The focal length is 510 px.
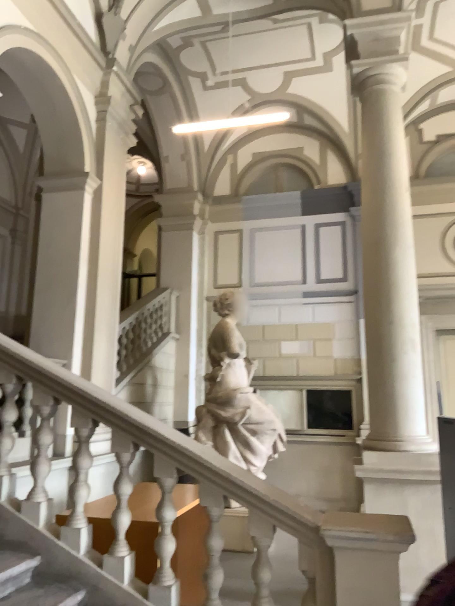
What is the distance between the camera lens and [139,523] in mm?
2922

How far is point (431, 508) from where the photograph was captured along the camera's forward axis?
9.73 feet

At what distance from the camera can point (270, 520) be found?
266cm

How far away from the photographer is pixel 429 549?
2.88m

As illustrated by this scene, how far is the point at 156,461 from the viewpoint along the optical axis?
2973 mm

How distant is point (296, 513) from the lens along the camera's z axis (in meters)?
2.56

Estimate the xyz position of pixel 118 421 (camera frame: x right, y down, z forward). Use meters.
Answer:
(-0.61, 0.71, 2.89)

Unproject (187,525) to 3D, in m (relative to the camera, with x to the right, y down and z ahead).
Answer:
(-0.21, 1.23, 2.73)

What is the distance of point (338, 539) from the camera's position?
245 cm

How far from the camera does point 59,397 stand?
3025 mm

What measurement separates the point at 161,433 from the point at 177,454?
0.15 meters

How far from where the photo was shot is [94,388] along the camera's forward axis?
2982mm

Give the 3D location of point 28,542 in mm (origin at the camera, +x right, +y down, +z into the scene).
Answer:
(-1120, 1390, 2885)

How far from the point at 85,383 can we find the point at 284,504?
1.31m
